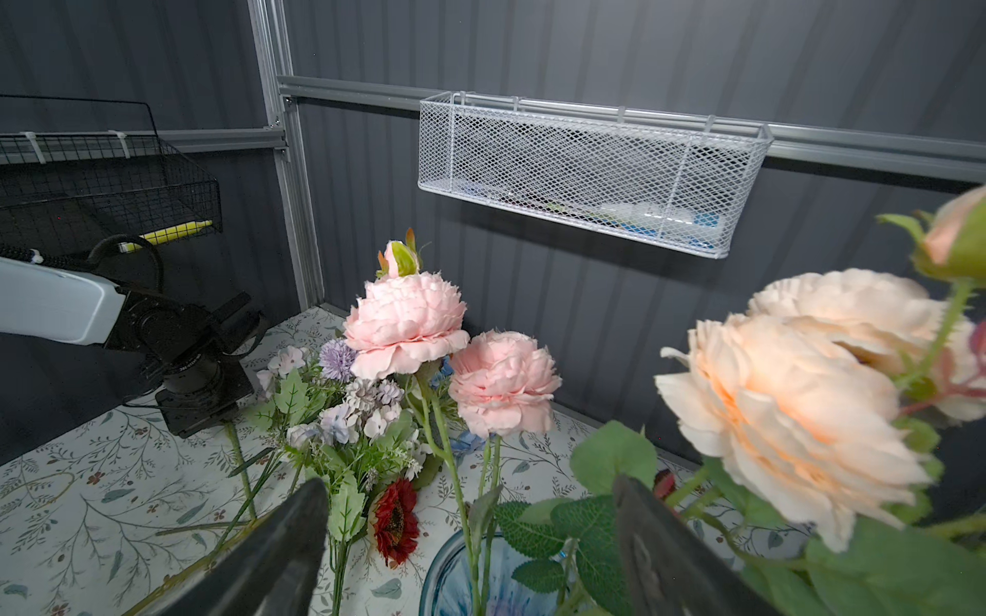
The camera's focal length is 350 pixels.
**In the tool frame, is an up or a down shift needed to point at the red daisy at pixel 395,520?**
down

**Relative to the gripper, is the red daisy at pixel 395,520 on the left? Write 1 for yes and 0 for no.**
1

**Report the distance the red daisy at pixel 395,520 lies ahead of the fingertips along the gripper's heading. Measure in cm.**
20.1 cm

